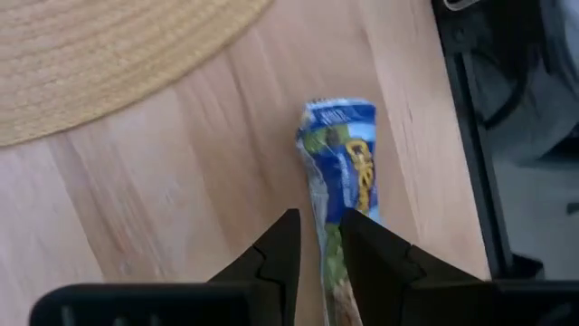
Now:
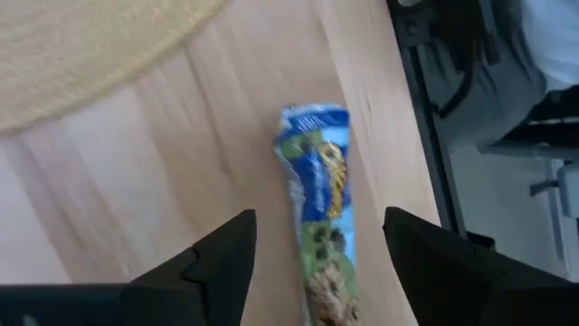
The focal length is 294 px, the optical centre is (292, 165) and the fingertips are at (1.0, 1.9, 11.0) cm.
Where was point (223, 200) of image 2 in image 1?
[255, 205]
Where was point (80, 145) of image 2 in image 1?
[122, 147]
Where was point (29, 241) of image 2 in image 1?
[69, 242]
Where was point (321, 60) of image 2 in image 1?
[363, 67]
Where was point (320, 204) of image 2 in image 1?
[347, 204]
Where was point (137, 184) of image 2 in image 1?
[175, 187]
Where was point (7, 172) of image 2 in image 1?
[52, 170]
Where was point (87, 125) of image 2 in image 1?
[129, 126]
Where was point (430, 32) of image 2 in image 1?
[477, 38]
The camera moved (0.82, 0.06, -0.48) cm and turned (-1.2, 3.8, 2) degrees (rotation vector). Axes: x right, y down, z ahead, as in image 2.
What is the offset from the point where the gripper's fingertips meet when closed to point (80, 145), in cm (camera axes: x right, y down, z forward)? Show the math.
In image 1: (122, 147)
Lens distortion: small
With the camera's turn undone = (122, 147) rotated by (1.2, -3.8, -2) degrees = (94, 146)
Parallax in x = 94 - 80 = 14 px
Pixels from centre = 94 - 292 = -198 px
Depth = (focal length * move right - pixels from centre * move ahead) / parallax = (294 * 0.82 - (-198) * (-0.48)) / 14 = (241.08 - 95.04) / 14 = 146.04 / 14 = 10.4 cm
Right of the camera = (x - centre x) * depth / focal length = (80 - 292) * 10.4 / 294 = -7.5 cm
Down from the camera = (y - centre y) * depth / focal length = (145 - 165) * 10.4 / 294 = -0.7 cm
From the fingertips = (right, down, depth) - fingertips = (-7.5, -0.7, 10.4) - (1.0, 1.9, 11.0) = (-8.5, -2.6, -0.6) cm
Between the fingers? no
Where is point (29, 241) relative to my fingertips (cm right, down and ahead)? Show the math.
In image 1: (69, 242)
Lens distortion: small
With the camera's turn undone = (69, 242) rotated by (1.2, -3.8, -2) degrees = (41, 248)
Parallax in x = 41 - 29 = 12 px
Pixels from centre = 41 - 292 = -251 px
Depth = (focal length * move right - pixels from centre * move ahead) / parallax = (294 * 0.82 - (-251) * (-0.48)) / 12 = (241.08 - 120.48) / 12 = 120.6 / 12 = 10.0 cm
Right of the camera: about -9.1 cm
Down from the camera: about 2.6 cm
From the fingertips = (right, down, depth) - fingertips = (-9.1, 2.6, 10.0) - (1.0, 1.9, 11.0) = (-10.1, 0.7, -1.0) cm
Between the fingers? no
